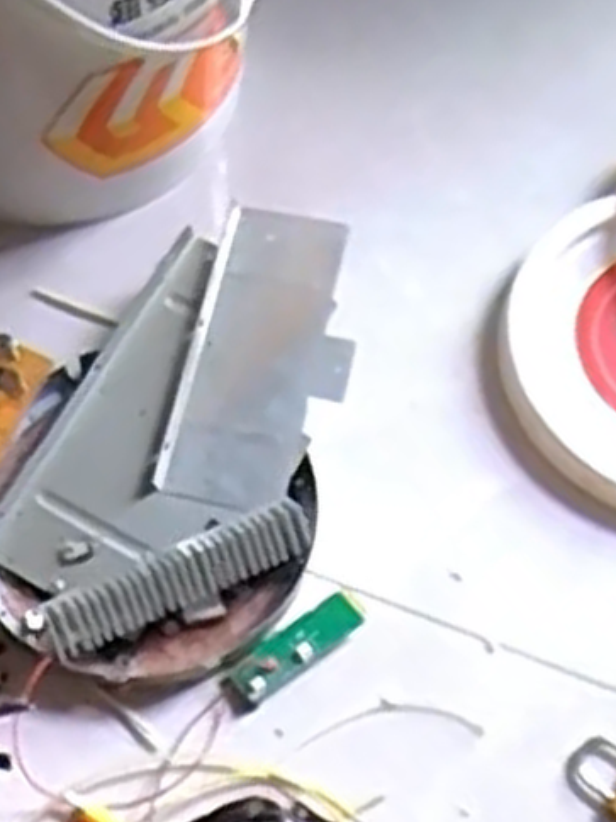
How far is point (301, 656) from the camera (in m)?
0.747
